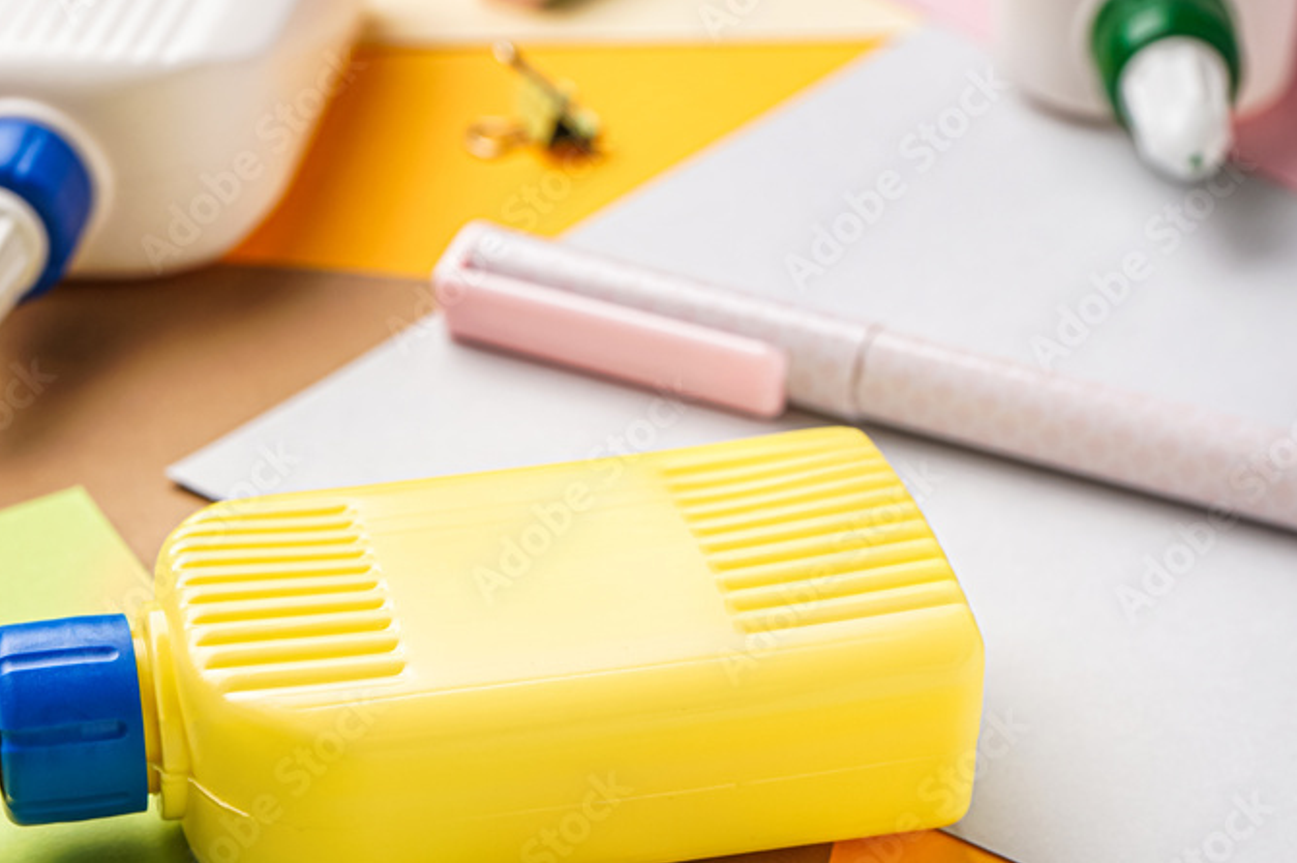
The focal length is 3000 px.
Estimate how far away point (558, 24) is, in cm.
47.8
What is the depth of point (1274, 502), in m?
0.366
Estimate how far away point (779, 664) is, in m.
0.318
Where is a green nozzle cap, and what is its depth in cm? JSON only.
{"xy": [1160, 22], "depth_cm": 41.8}
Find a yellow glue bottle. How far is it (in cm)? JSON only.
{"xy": [475, 680], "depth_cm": 31.6}
